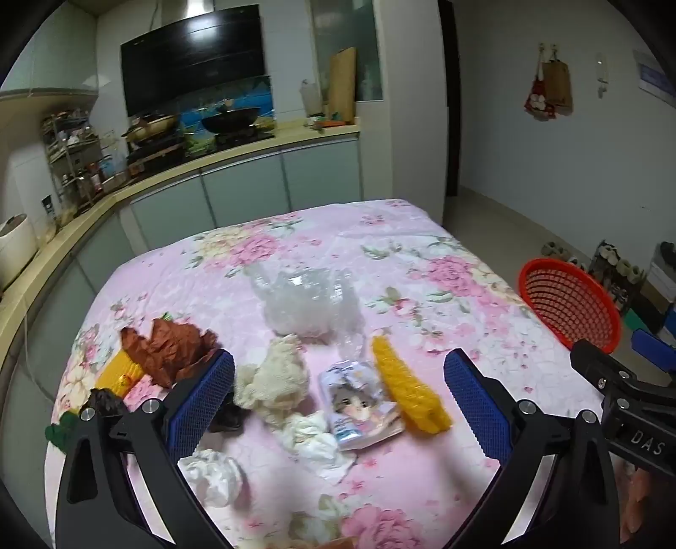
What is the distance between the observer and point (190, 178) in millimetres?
922

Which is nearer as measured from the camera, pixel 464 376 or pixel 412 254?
pixel 464 376

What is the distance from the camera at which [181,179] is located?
0.91 m

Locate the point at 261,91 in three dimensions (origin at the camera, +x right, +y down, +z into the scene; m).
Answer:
(-0.457, -1.154, 1.228)

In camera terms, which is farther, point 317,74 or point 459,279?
point 317,74

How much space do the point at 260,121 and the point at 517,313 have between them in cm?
160.4

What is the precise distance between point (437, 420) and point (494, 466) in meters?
0.07

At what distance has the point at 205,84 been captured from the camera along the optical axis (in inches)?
39.60

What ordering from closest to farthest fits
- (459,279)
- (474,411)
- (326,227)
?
(474,411) → (459,279) → (326,227)

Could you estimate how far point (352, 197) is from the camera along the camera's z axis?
4.251 feet

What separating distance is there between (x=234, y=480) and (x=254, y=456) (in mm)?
31

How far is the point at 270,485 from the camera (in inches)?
5.70

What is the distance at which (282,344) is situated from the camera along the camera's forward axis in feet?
0.61

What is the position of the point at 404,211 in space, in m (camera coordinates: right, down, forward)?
(0.128, -0.132, 0.472)

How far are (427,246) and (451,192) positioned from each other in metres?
2.31

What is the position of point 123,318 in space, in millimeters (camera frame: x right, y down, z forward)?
(-321, 56, 292)

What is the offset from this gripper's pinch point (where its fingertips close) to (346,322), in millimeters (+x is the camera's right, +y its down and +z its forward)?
(9, 5, 118)

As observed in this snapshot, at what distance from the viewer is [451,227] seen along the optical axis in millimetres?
1786

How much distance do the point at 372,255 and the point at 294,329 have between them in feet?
0.54

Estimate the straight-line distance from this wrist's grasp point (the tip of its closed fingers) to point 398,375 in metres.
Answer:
0.06

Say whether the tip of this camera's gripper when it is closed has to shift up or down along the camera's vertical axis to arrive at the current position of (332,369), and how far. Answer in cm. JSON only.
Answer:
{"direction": "down", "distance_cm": 3.6}

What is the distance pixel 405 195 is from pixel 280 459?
1110 mm

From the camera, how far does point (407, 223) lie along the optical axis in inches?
17.00

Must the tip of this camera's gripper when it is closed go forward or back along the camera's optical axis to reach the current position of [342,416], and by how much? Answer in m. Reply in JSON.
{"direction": "forward", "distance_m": 0.029}

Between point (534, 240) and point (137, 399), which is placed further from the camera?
point (534, 240)

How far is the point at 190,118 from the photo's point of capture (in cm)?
114.9

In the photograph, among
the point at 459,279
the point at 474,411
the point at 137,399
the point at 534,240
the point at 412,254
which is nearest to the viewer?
the point at 474,411
